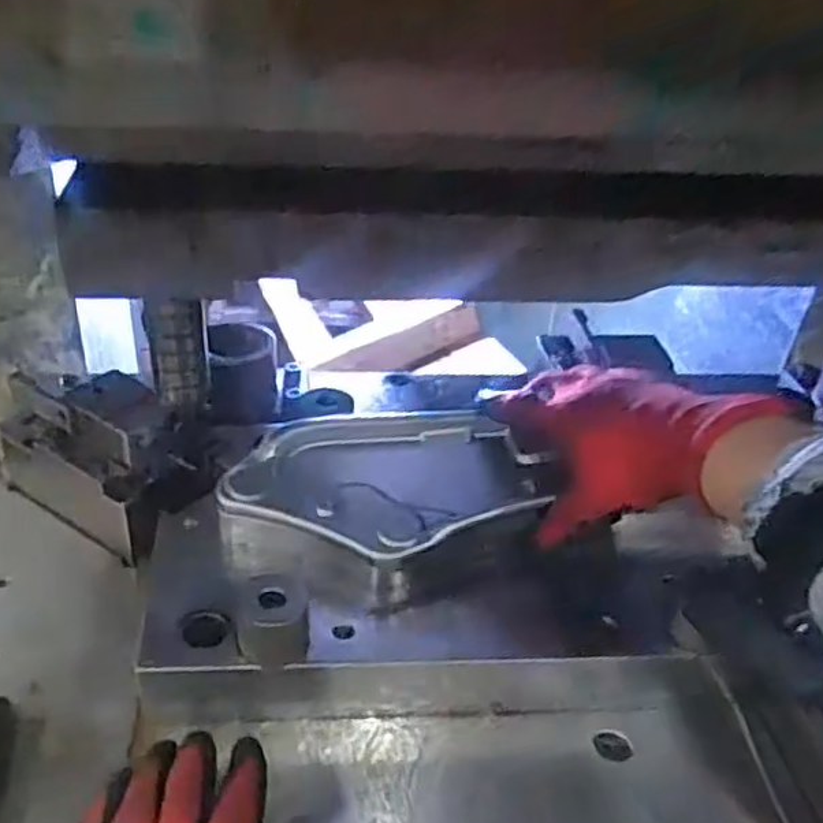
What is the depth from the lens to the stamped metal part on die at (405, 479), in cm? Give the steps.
Opposite edges: (219, 507), (551, 494)
Physical size across the line of sight ≈ 21.3 cm
Apparent size = sqrt((551 - 219)^2 + (507 - 494)^2) = 332 px
Focal length ≈ 850 px
Depth = focal length * physical size / apparent size = 850 * 21.3 / 332 = 54.5 cm
